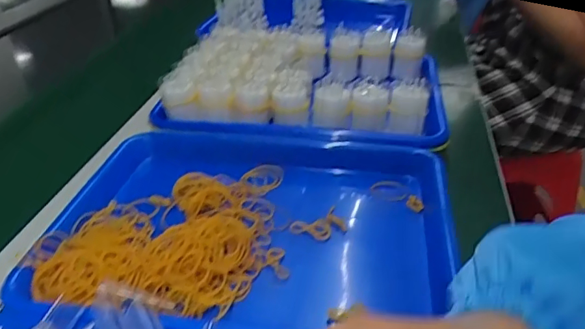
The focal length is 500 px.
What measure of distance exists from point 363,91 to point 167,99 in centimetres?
21.1

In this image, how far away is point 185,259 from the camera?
14.91 inches

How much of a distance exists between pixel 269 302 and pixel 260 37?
37.6 cm

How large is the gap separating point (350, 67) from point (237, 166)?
0.240 meters

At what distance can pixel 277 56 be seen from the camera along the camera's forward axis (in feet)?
1.869

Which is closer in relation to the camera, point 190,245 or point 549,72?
point 190,245

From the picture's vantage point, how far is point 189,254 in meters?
0.380

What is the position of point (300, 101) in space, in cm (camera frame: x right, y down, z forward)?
(0.9, -6.7, 52.4)

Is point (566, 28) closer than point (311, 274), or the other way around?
point (311, 274)

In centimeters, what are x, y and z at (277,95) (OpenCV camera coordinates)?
(-1.6, -7.4, 52.6)

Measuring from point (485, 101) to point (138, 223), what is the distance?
77.7 centimetres

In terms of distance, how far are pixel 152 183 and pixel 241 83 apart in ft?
0.456

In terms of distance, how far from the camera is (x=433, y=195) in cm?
45.5

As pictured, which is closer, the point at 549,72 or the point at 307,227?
the point at 307,227

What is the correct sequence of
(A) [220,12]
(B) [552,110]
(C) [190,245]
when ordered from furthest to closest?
(B) [552,110] > (A) [220,12] > (C) [190,245]

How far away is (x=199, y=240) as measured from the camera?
385 mm

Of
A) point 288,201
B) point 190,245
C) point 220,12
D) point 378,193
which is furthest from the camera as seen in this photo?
point 220,12

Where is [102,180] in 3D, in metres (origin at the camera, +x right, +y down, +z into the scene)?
(-0.193, 0.016, 0.503)

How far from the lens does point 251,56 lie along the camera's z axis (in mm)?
594

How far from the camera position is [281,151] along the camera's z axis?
20.09 inches

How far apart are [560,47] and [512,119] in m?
0.186

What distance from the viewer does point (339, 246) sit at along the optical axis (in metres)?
0.416

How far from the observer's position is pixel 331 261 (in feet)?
1.325
